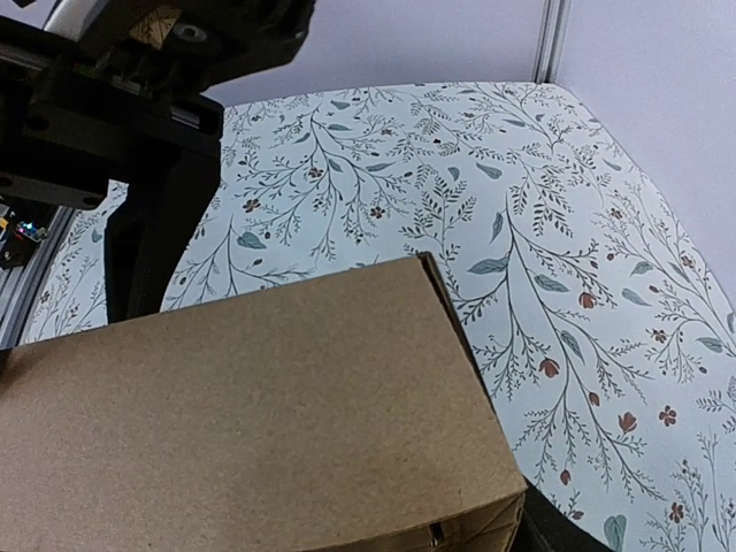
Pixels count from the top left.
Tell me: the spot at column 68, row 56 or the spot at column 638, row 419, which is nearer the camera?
spot at column 68, row 56
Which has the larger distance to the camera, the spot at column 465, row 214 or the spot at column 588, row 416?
spot at column 465, row 214
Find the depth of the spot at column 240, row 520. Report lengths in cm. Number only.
5.8
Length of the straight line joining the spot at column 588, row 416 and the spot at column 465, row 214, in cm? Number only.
20.7
